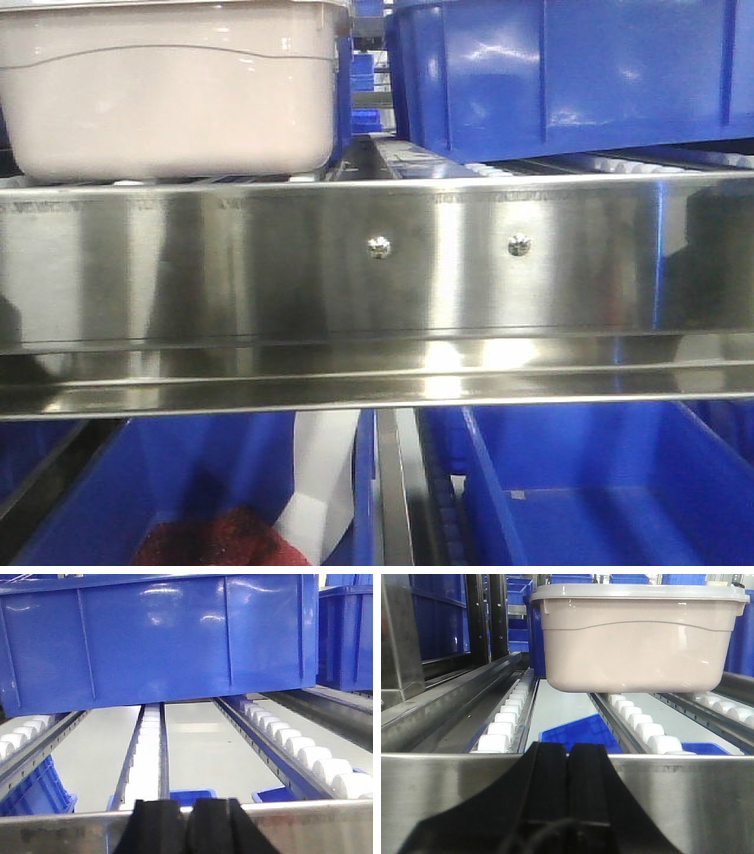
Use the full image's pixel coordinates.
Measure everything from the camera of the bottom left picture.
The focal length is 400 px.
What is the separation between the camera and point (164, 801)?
10.6 centimetres

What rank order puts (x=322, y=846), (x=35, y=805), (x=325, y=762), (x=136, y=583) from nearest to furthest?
(x=322, y=846), (x=325, y=762), (x=136, y=583), (x=35, y=805)

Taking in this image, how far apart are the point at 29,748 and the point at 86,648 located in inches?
6.46

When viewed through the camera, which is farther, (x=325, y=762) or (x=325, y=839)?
(x=325, y=762)

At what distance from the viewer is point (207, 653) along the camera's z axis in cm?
54.9

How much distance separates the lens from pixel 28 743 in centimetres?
45.4

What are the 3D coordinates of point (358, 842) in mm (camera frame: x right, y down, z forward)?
(64, 48, 153)

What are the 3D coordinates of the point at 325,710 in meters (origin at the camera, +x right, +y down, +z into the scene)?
(0.200, -0.006, 0.590)

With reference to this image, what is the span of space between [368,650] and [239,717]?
207 mm

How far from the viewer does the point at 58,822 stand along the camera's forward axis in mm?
155

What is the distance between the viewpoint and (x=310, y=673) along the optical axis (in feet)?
1.91

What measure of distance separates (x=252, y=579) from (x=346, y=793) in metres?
0.33

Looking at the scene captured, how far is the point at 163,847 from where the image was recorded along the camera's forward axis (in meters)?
0.09

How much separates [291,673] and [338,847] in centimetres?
44.6

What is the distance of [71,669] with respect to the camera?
21.54 inches

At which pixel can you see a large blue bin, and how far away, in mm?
(151, 632), 527 mm

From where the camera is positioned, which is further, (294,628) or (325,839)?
(294,628)

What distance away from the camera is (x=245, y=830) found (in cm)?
9.6
